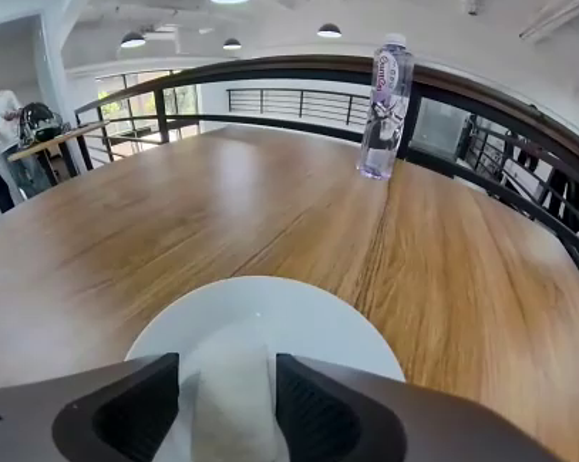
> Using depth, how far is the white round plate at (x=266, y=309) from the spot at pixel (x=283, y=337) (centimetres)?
2.1 cm
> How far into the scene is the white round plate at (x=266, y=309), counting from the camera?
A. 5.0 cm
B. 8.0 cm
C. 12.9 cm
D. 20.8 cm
C
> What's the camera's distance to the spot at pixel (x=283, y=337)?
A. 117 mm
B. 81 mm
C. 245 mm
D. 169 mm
A
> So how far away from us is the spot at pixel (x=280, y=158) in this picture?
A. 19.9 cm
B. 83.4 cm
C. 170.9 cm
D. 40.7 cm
D
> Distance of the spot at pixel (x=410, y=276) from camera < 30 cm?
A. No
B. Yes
B
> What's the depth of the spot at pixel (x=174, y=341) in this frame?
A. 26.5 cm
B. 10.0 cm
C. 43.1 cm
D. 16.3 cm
B
